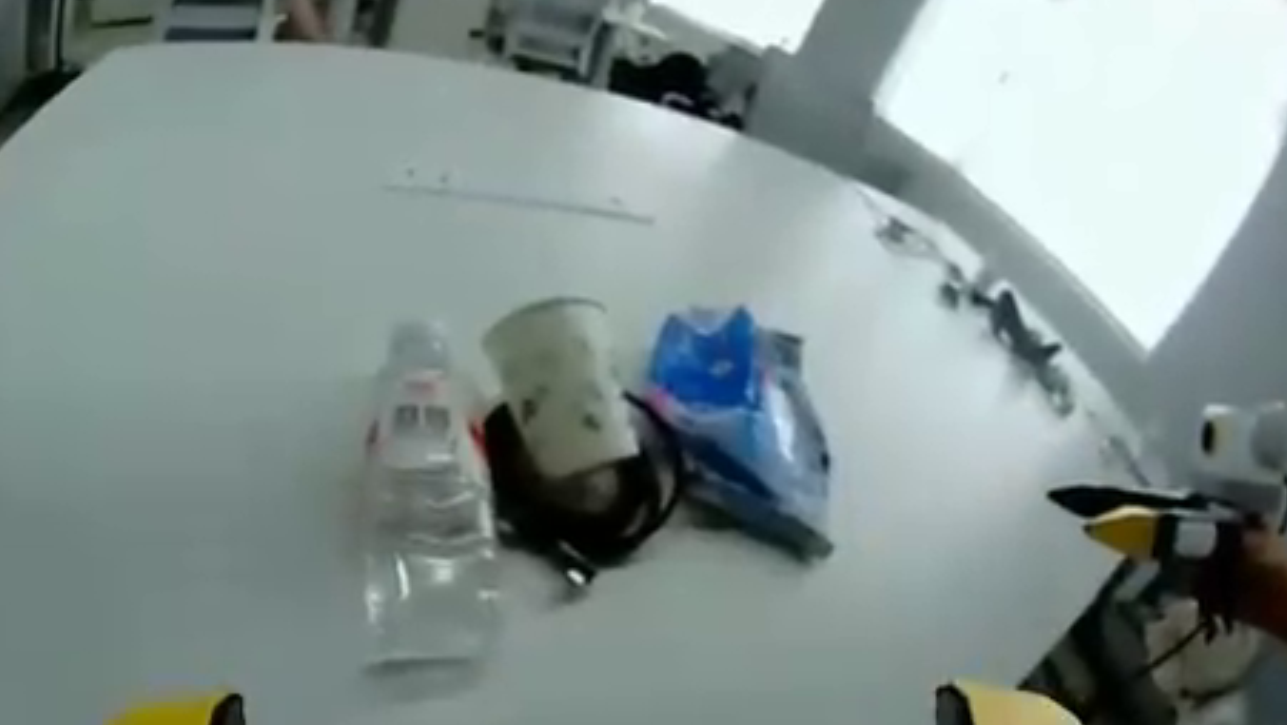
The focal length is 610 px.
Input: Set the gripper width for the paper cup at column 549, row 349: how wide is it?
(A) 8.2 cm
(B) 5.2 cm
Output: B
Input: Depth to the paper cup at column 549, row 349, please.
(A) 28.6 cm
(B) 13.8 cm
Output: A
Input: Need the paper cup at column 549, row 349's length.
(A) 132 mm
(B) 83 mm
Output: B
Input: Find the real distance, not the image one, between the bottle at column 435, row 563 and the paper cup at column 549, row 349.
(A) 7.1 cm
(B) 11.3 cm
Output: B
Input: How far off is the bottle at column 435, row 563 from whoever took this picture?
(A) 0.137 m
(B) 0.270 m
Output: B
